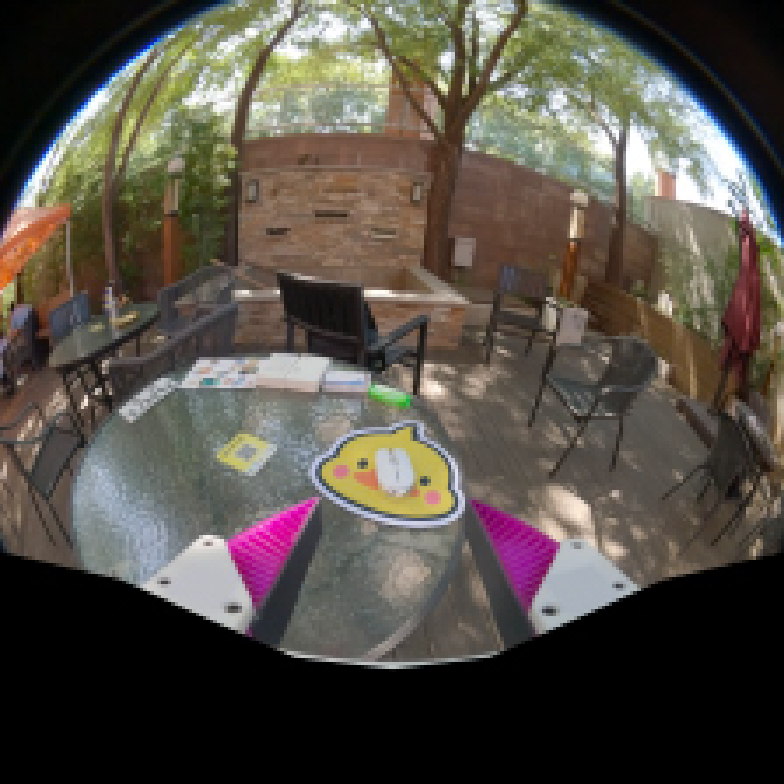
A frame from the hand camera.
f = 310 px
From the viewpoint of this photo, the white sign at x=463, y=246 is 416.0 centimeters away.
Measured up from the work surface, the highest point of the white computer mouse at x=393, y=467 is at 3.0 centimeters.
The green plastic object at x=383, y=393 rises 2.4 centimeters from the work surface.
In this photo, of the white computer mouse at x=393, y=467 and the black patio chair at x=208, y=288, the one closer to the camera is the white computer mouse.
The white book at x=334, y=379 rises 2.1 centimeters from the work surface.
